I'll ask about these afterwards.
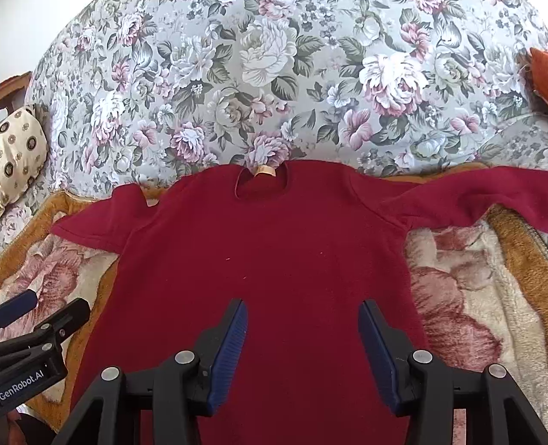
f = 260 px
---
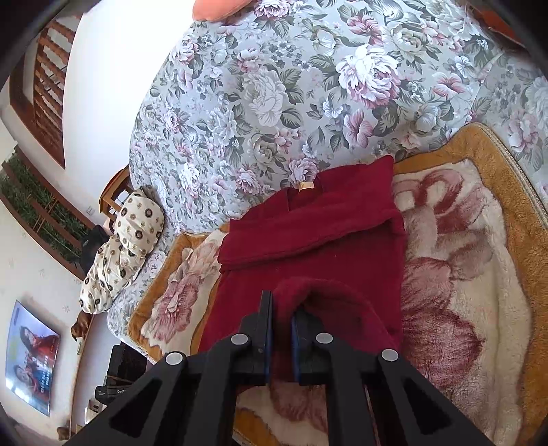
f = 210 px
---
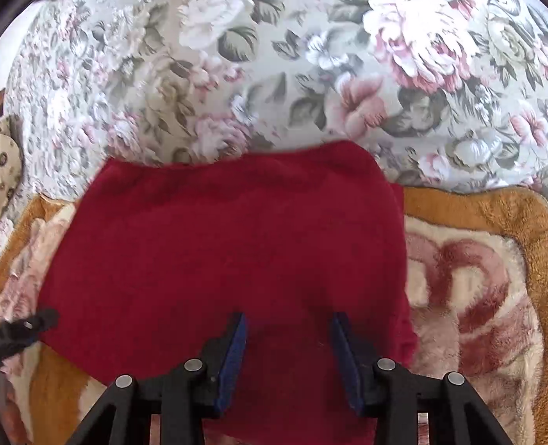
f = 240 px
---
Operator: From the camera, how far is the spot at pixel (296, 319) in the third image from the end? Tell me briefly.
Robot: Its depth is about 22.1 cm.
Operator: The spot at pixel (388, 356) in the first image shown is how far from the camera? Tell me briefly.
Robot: 7.1 cm from the camera.
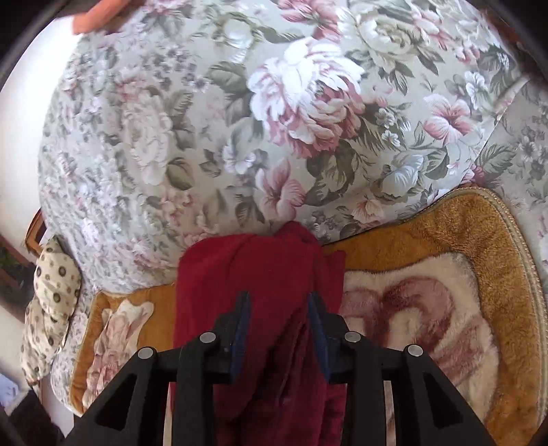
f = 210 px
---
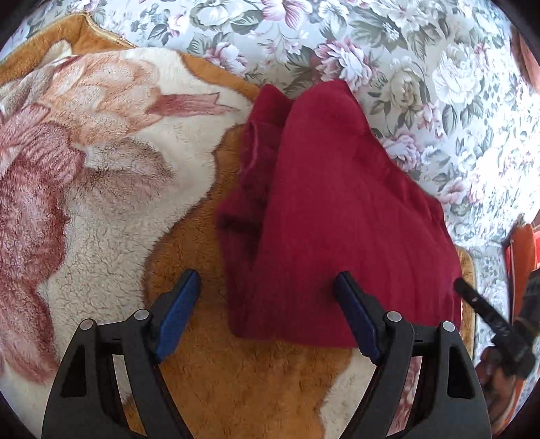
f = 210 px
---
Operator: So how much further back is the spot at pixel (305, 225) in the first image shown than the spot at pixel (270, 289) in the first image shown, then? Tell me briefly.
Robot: Approximately 7.2 cm.
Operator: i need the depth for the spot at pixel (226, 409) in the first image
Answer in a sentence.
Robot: The camera is 16.4 cm from the spot at pixel (226, 409) in the first image.
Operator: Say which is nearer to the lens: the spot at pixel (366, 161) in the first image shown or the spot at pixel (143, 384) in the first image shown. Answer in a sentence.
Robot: The spot at pixel (143, 384) in the first image shown sits closer.
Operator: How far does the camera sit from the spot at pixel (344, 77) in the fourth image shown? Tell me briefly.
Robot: About 14.5 cm from the camera.
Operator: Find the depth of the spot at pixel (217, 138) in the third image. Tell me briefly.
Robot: Maybe 25.7 cm.
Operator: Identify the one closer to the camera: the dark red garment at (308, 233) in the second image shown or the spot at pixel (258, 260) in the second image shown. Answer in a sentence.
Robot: The dark red garment at (308, 233) in the second image shown is nearer the lens.
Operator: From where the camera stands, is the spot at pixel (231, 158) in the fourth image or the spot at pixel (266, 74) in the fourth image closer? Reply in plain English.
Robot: Should be the spot at pixel (266, 74) in the fourth image.
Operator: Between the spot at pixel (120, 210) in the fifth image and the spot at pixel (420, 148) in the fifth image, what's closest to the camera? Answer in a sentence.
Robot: Pretty sure it's the spot at pixel (120, 210) in the fifth image.
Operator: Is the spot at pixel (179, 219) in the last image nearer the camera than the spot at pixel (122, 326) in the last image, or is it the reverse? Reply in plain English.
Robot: The spot at pixel (122, 326) in the last image, it seems.
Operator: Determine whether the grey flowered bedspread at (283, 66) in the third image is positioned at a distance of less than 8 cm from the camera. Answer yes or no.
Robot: No
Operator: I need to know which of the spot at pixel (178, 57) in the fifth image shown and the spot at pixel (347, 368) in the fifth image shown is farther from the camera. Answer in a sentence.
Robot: That's the spot at pixel (178, 57) in the fifth image shown.
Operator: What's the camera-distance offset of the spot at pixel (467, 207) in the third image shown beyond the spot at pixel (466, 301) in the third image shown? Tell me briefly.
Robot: 6.4 cm more distance.
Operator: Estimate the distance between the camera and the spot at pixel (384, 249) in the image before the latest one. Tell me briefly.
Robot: Approximately 20.5 cm.
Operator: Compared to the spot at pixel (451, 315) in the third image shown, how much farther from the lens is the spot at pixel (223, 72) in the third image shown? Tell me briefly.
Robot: 9.1 cm, approximately.
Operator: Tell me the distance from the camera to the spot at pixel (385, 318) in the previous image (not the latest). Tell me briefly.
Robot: That's 16.1 cm.
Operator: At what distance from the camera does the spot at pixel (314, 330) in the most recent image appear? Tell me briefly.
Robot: 10.9 cm from the camera.
